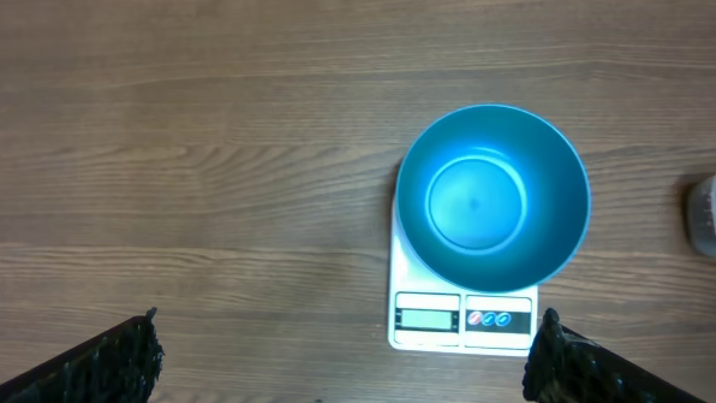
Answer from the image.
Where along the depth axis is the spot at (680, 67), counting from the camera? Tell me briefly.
About 17.8 in.
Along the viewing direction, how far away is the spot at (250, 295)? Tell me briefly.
17.5 in, roughly.
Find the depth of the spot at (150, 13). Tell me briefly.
Depth: 19.7 in.
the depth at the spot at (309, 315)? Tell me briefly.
Roughly 17.3 in from the viewpoint.
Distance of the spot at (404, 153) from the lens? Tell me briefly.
Depth: 18.0 in.
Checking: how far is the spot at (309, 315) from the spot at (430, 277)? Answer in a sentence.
The distance is about 5.6 in.
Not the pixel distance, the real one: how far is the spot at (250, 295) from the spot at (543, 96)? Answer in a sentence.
My estimate is 16.1 in.
